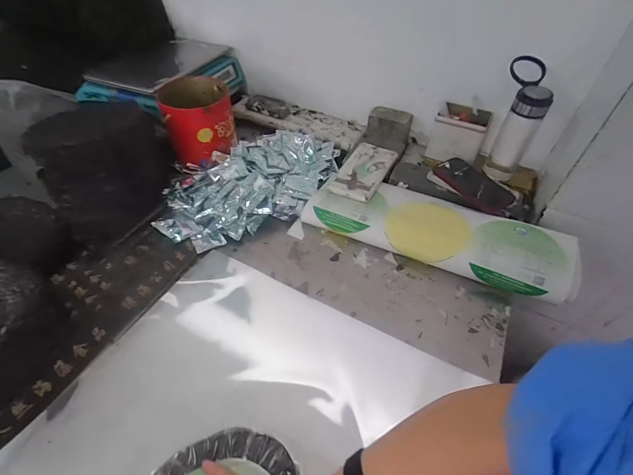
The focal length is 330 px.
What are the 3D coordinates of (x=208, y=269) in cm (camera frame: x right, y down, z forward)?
(-20.6, 6.0, 63.1)

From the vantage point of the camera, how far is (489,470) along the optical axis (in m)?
0.255

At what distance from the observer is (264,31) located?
1006mm

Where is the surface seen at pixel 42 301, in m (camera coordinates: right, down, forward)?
(-0.388, 0.091, 0.469)

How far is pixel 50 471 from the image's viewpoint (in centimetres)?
40.9

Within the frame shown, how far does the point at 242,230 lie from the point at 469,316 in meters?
0.468

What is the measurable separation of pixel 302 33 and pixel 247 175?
21.53 inches

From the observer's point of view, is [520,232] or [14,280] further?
[520,232]

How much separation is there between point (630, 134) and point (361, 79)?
2.220 ft

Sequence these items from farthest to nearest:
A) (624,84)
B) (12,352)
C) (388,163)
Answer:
(388,163) → (624,84) → (12,352)

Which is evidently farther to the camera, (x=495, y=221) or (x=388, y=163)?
(x=388, y=163)

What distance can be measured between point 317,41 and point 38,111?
0.811 m

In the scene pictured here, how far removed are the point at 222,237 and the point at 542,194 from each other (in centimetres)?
73.1

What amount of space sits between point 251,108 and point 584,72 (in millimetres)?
836

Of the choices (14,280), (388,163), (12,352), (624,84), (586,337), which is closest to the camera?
(12,352)

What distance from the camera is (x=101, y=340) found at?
52.2 cm

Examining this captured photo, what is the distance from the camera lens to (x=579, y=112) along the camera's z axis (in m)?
0.694

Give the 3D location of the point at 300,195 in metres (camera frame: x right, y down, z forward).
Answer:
(-0.036, -0.094, 0.742)

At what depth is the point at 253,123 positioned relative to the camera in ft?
3.398

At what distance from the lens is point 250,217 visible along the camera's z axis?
723mm

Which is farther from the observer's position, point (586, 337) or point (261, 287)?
point (586, 337)

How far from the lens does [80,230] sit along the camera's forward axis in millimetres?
654

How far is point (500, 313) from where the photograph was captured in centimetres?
59.0
